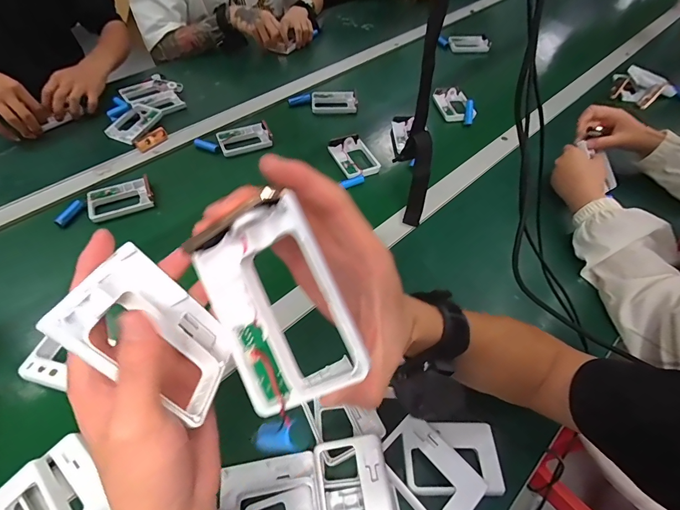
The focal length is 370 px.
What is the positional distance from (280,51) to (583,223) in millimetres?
845

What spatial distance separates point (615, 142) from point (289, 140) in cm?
63.2

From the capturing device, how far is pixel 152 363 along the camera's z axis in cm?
16.6

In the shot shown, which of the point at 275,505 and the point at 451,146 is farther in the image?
the point at 451,146

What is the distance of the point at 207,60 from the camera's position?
98.1 centimetres

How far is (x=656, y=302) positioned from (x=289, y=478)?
0.46m

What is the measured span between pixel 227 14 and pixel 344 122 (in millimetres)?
437

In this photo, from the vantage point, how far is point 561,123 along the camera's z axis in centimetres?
84.7

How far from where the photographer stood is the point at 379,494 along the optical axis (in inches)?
13.07

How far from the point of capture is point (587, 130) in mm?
604

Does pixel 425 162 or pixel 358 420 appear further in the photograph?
pixel 425 162

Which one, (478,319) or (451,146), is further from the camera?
(451,146)

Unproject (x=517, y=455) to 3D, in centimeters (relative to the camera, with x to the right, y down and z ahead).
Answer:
(18.1, 20.4, 37.3)

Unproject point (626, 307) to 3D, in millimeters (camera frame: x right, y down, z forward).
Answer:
(354, 64, 452)

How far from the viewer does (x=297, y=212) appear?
0.565 feet

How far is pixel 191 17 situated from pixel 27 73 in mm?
426

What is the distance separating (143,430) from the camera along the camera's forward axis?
165mm

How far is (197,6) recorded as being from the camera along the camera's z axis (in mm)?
1002

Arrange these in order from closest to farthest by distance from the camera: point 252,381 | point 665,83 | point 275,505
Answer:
1. point 252,381
2. point 275,505
3. point 665,83

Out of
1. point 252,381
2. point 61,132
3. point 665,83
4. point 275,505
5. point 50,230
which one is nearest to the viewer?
point 252,381

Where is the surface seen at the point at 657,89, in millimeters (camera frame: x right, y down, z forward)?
(711, -371, 820)

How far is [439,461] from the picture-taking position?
1.163 ft

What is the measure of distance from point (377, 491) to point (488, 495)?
0.12 meters
